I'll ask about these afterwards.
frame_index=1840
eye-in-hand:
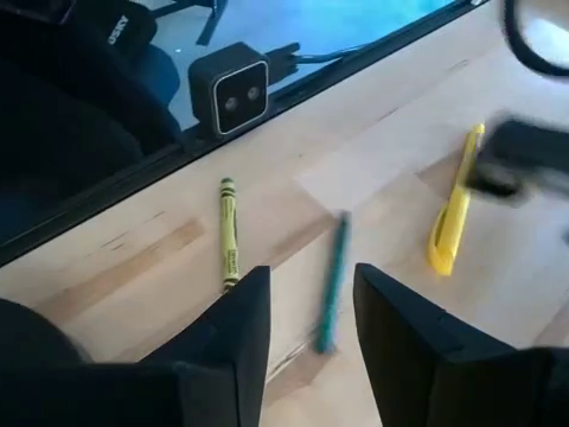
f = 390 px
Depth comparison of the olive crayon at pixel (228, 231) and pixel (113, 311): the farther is the olive crayon at pixel (228, 231).
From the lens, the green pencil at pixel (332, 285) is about 21.2 centimeters away.
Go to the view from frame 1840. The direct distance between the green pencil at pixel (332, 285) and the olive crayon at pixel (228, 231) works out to 6.7 centimeters.
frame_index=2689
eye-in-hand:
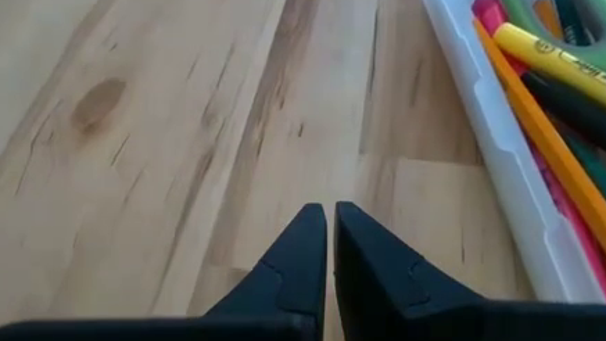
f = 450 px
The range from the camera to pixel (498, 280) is 14.0 centimeters.
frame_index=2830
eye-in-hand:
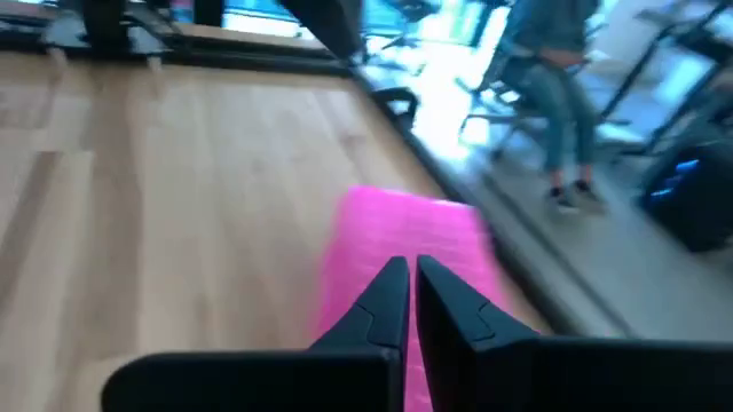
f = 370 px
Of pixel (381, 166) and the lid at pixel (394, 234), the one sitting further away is pixel (381, 166).
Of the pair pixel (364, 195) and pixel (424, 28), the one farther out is pixel (424, 28).
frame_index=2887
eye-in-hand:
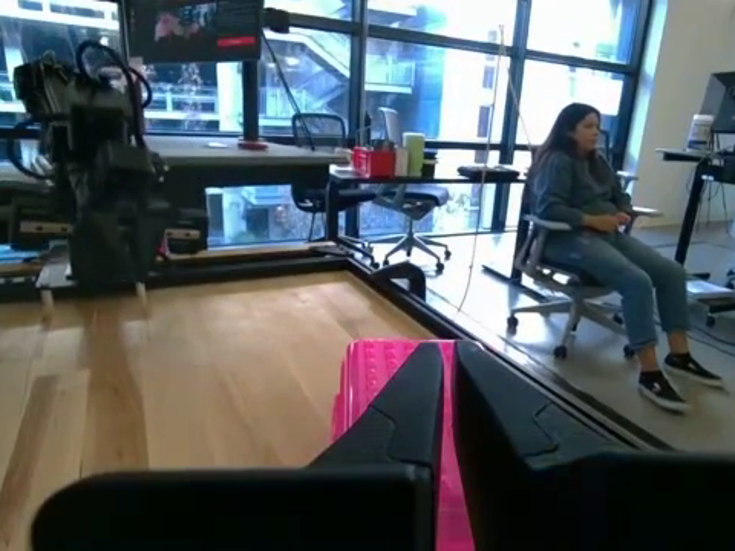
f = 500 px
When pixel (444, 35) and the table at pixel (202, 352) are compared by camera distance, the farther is pixel (444, 35).
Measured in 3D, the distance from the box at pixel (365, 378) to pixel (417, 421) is 29.5 centimeters.
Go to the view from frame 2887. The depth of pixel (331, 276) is 80.0 centimeters.
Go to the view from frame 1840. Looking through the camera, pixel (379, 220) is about 23.8 centimeters away.
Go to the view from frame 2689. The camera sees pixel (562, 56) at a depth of 14.6 centimeters.
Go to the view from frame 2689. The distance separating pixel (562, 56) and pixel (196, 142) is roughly 13.1 centimeters.
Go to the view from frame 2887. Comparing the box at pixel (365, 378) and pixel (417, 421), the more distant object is the box at pixel (365, 378).
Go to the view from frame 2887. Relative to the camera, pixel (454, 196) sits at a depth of 403.9 centimeters.
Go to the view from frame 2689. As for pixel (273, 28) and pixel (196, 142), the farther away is pixel (273, 28).
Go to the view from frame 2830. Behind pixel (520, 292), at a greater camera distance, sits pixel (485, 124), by 258.0 centimeters.
